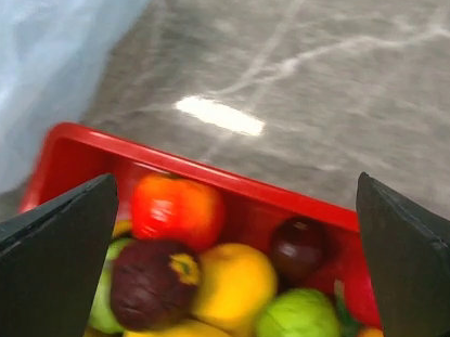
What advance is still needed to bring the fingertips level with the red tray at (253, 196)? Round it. 0.09m.
